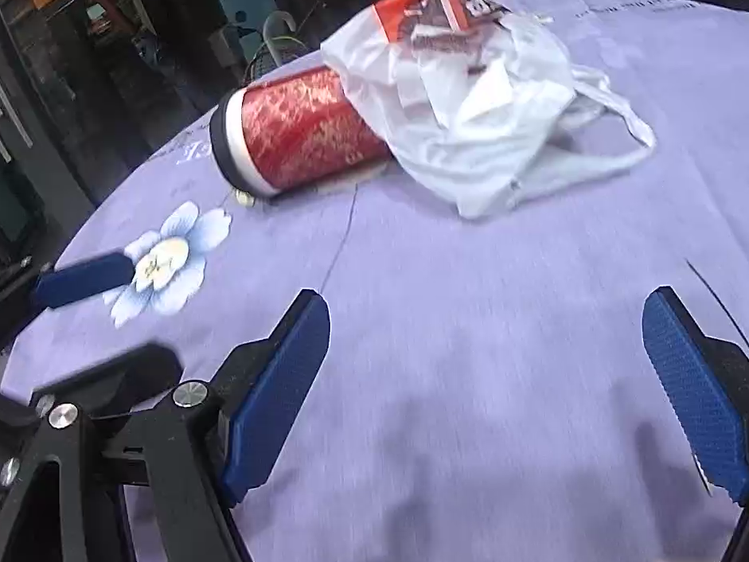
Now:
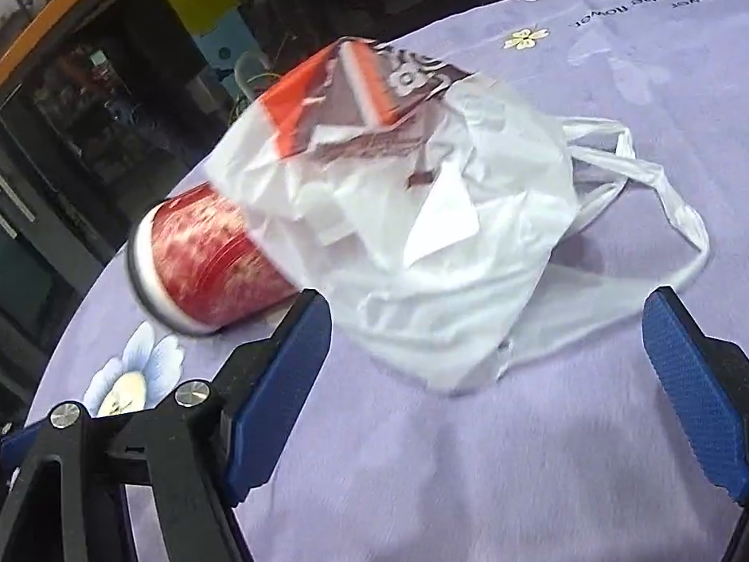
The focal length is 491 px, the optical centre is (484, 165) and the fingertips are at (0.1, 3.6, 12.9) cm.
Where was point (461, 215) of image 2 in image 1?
[501, 91]
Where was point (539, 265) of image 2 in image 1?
[544, 132]
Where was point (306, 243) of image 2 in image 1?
[391, 103]
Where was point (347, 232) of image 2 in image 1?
[421, 98]
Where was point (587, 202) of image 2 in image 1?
[574, 119]
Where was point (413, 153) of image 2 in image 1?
[474, 53]
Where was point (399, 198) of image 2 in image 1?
[460, 79]
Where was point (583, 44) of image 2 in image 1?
[580, 29]
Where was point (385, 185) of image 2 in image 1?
[453, 69]
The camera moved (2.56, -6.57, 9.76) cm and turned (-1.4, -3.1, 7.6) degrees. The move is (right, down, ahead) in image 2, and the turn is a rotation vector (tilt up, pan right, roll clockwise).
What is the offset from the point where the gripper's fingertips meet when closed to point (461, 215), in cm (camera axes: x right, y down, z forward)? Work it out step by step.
Same point in image 1: (501, 91)
Lens distortion: small
With the camera's turn undone = (501, 91) rotated by (1.4, 3.1, -7.6) degrees = (517, 75)
Parallax in y = 75 - 215 = -140 px
Pixels from centre = 75 - 165 = -90 px
Depth = (focal length * move down - pixels from centre * move ahead) / parallax = (491 * (-6.57) - (-90) * 9.76) / (-140) = (-3225.87 - (-878.4)) / (-140) = -2347.47 / (-140) = 16.8 cm
Right of the camera = (x - centre x) * depth / focal length = (461 - 484) * 16.8 / 491 = -0.8 cm
Down from the camera = (y - centre y) * depth / focal length = (215 - 165) * 16.8 / 491 = 1.7 cm
From the fingertips = (right, down, depth) - fingertips = (-0.8, 1.7, 16.8) - (0.1, 3.6, 12.9) = (-0.9, -1.9, 3.9) cm
Between the fingers? no
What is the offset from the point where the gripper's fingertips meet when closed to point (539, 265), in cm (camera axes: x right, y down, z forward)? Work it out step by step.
Same point in image 1: (544, 132)
Lens distortion: small
With the camera's turn undone = (544, 132) rotated by (1.4, 3.1, -7.6) degrees = (565, 110)
Parallax in y = 110 - 265 = -155 px
Pixels from centre = 110 - 165 = -55 px
Depth = (focal length * move down - pixels from centre * move ahead) / parallax = (491 * (-6.57) - (-55) * 9.76) / (-155) = (-3225.87 - (-536.8)) / (-155) = -2689.07 / (-155) = 17.3 cm
Right of the camera = (x - centre x) * depth / focal length = (539 - 484) * 17.3 / 491 = 1.9 cm
Down from the camera = (y - centre y) * depth / focal length = (265 - 165) * 17.3 / 491 = 3.5 cm
From the fingertips = (right, down, depth) - fingertips = (1.9, 3.5, 17.3) - (0.1, 3.6, 12.9) = (1.8, -0.1, 4.4) cm
Between the fingers? no
